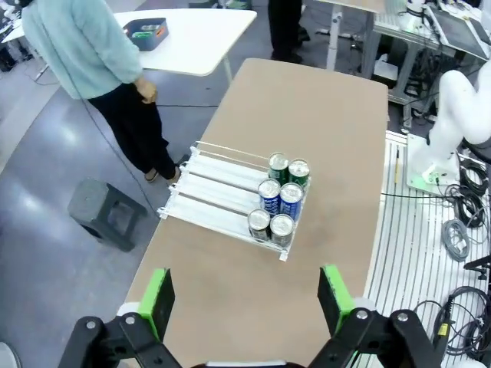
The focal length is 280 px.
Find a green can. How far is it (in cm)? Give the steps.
Location: (299, 170)
Edges: (295, 182), (301, 159)
Apparent size = sqrt((301 - 295)**2 + (182 - 159)**2) = 24 px
Physical size ~ 5.8 cm
Depth = focal length * physical size / apparent size = 280 * 5.8 / 24 = 67.7 cm
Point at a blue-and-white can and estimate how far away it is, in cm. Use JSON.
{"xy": [292, 192], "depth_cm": 62.1}
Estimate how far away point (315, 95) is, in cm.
94.8
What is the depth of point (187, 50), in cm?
118.9
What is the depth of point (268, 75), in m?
1.021
